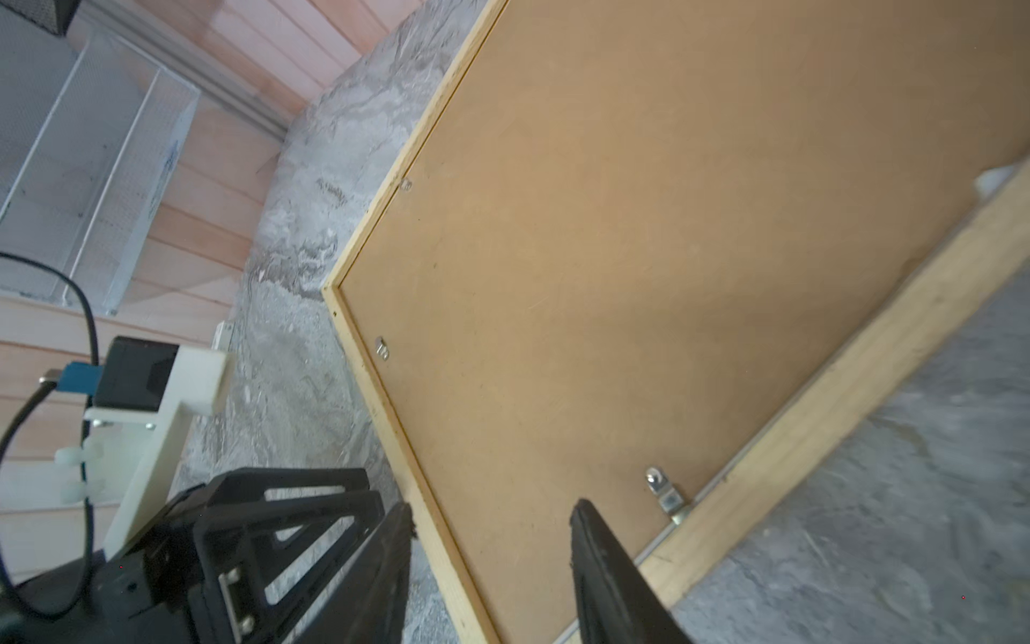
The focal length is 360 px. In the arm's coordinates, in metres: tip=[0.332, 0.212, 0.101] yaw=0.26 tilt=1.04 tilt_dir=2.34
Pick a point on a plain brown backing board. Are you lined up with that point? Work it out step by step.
Plain brown backing board: at (688, 177)
Spot straight below the gripper: (604, 502)
Error right in the image ≈ 0.057 m
Error up in the image ≈ 0.126 m
Image right, in the arm's axes = (cos(yaw), sin(yaw)) = (cos(0.26), sin(0.26)) = (0.966, 0.257)
Image up, in the arm's axes = (-sin(yaw), cos(yaw)) = (-0.257, 0.966)
Move = error right · image right + error up · image up = 0.057 · (0.966, 0.257) + 0.126 · (-0.257, 0.966) = (0.023, 0.136) m
Goal = tip + move = (0.332, 0.212) + (0.023, 0.136) = (0.355, 0.348) m
Length of the move = √(0.023² + 0.136²) = 0.138 m
Lined up (within 0.02 m)? 0.138 ≥ 0.02, so no
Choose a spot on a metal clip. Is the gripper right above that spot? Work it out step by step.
Metal clip: at (674, 504)
Spot straight below the gripper: (604, 502)
Error right in the image ≈ 0.028 m
Error up in the image ≈ 0.000 m
Image right, in the arm's axes = (cos(yaw), sin(yaw)) = (cos(0.26), sin(0.26)) = (0.966, 0.257)
Image up, in the arm's axes = (-sin(yaw), cos(yaw)) = (-0.257, 0.966)
Move = error right · image right + error up · image up = 0.028 · (0.966, 0.257) + 0.000 · (-0.257, 0.966) = (0.027, 0.007) m
Goal = tip + move = (0.332, 0.212) + (0.027, 0.007) = (0.359, 0.219) m
Length of the move = √(0.027² + 0.007²) = 0.028 m
Lined up (within 0.02 m)? 0.028 ≥ 0.02, so no
